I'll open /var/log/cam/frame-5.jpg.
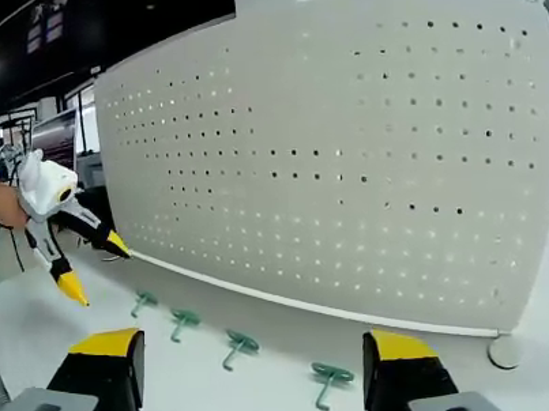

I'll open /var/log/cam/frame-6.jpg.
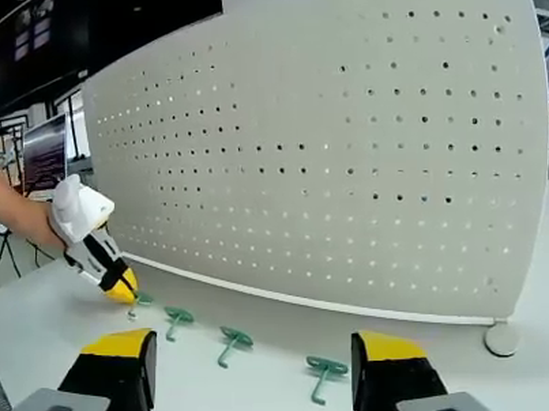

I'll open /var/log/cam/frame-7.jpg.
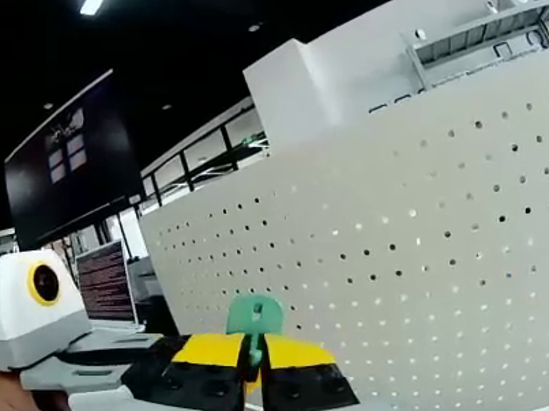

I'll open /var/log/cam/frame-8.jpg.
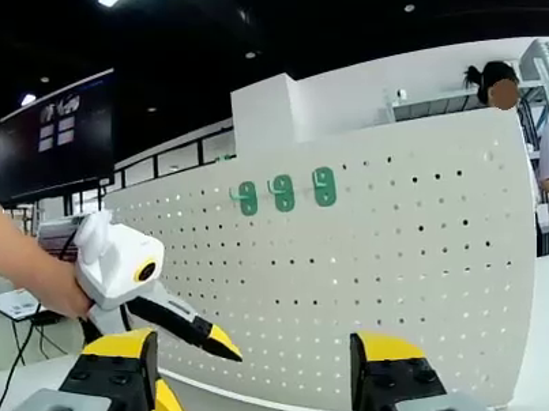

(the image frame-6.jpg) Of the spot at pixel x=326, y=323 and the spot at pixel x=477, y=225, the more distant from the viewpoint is the spot at pixel x=326, y=323.
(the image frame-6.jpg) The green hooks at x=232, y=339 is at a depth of 30.6 centimeters.
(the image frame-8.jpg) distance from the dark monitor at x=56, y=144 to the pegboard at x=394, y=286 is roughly 90.4 centimeters
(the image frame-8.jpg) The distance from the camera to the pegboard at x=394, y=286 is 29.3 centimeters.
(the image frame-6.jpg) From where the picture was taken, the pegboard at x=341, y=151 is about 28.6 centimeters away.
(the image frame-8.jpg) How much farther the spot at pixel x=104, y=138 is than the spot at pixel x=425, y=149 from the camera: 38.4 centimeters.
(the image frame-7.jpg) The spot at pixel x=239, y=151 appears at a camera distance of 409.6 centimeters.
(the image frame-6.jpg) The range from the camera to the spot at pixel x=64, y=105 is 487.3 centimeters.
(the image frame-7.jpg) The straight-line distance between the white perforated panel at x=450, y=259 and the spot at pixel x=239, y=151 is 402.3 centimeters.
